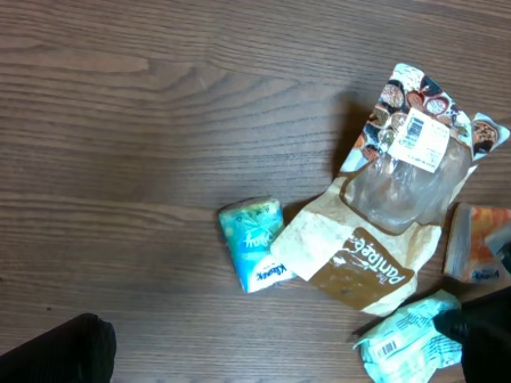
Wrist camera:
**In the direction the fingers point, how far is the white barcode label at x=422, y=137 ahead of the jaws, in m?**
0.218

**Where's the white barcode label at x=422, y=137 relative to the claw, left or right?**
right

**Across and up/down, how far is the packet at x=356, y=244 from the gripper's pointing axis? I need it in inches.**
right by 2.3; down by 3.6

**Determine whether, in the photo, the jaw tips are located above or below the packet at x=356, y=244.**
below

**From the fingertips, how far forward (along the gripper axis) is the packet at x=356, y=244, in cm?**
19.1

